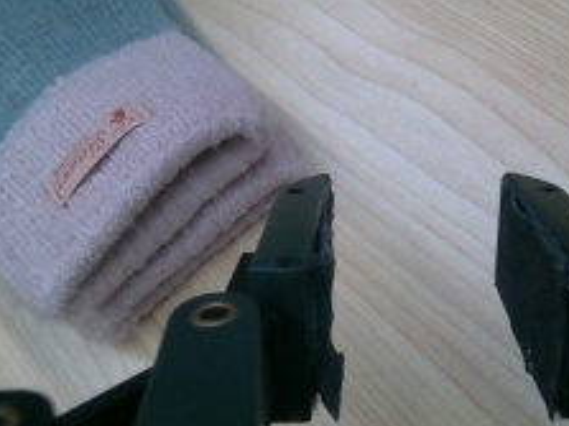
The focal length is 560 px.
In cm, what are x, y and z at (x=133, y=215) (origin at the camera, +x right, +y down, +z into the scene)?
(-3.7, 0.0, 14.5)

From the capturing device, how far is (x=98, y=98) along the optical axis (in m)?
0.16

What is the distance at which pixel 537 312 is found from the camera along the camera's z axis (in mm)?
80

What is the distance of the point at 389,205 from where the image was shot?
0.554 ft

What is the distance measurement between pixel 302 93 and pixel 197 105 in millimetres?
52

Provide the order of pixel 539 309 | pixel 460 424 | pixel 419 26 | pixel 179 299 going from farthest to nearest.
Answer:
pixel 419 26, pixel 179 299, pixel 460 424, pixel 539 309

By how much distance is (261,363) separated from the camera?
6.4 centimetres

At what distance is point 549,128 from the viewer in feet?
0.55

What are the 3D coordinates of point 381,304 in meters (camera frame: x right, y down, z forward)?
(0.028, 0.026, 0.158)

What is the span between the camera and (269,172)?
16.7 centimetres

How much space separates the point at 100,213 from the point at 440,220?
3.68 inches

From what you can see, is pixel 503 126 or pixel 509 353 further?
pixel 503 126

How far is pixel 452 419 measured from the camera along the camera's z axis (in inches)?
5.60

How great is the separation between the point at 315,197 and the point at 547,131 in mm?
110

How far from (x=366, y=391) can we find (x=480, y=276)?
0.04 m

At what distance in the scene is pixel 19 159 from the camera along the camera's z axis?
0.16 meters

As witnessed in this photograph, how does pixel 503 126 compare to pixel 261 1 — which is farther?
pixel 261 1
